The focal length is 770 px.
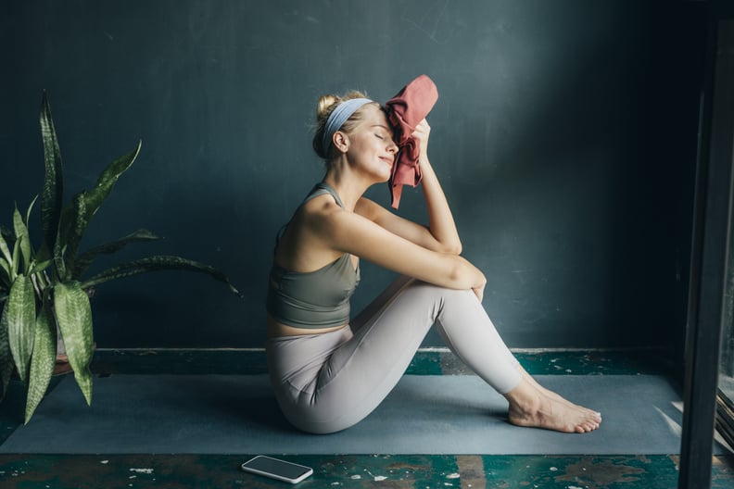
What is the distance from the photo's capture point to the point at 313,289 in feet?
8.05

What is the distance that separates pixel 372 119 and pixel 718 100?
1098 millimetres

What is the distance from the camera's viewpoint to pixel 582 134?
3246 mm

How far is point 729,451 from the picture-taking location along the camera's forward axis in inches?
96.4

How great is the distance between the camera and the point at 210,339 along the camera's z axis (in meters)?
3.41

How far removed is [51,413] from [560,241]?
7.05 feet

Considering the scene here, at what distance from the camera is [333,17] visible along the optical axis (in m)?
3.15

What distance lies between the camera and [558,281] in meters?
3.37

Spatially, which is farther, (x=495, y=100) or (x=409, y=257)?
(x=495, y=100)

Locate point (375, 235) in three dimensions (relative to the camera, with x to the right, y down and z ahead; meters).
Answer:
(0.03, -0.03, 2.36)

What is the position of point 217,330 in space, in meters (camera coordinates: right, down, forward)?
(-0.67, 0.38, 3.41)

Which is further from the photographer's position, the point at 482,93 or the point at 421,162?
the point at 482,93

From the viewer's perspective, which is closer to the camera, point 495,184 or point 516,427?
point 516,427

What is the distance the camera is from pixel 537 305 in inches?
133

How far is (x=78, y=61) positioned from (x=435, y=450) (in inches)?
84.0

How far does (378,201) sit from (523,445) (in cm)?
124

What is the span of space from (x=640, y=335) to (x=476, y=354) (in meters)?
1.28

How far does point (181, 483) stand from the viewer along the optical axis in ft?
7.41

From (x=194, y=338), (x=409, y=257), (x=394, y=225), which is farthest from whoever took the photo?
(x=194, y=338)

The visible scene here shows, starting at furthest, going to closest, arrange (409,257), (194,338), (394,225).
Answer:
(194,338) > (394,225) > (409,257)

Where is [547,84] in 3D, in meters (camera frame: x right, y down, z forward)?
(0.75, -0.67, 3.20)

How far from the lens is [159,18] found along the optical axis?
3.15m

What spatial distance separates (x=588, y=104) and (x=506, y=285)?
2.79 feet
